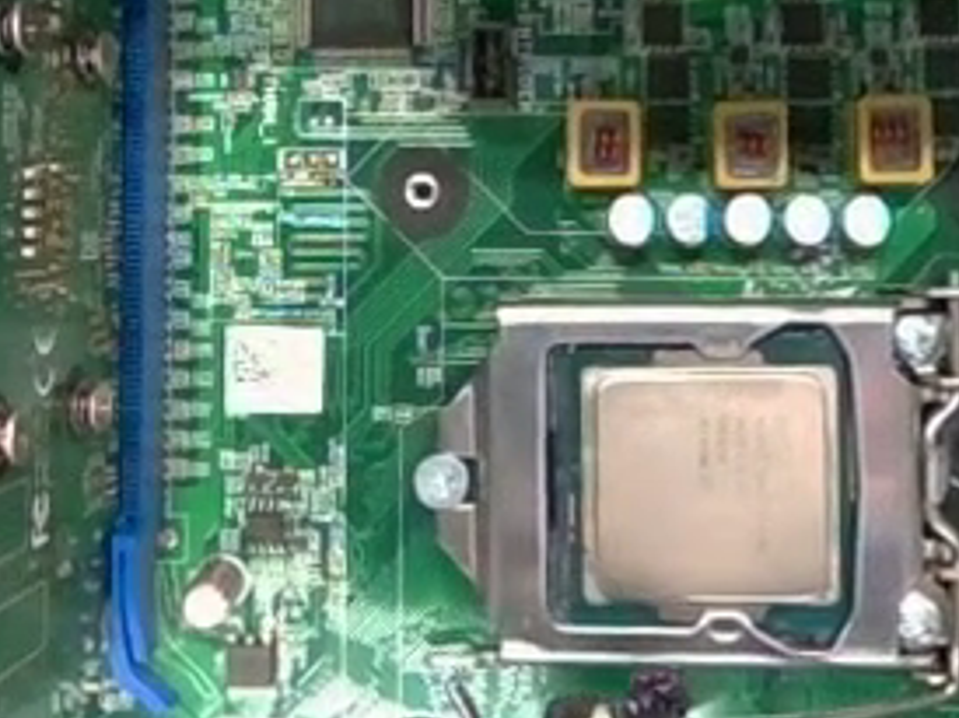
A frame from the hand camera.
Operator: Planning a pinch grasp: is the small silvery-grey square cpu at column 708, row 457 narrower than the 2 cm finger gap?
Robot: no
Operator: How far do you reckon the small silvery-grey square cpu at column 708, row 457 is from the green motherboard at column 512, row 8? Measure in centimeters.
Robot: 6.4 cm
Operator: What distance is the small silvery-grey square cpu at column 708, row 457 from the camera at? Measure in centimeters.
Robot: 17.6 cm
